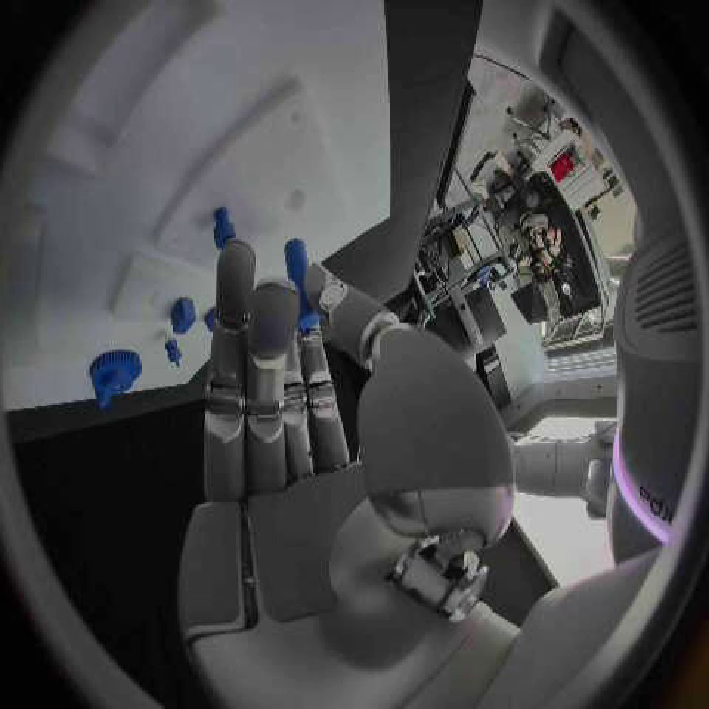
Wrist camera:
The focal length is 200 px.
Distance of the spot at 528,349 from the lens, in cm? It's about 280.8 centimeters away.
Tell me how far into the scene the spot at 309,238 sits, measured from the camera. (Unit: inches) Looks like 6.9 inches.
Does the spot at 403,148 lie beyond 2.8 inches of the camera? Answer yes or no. yes
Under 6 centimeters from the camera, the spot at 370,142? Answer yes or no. no
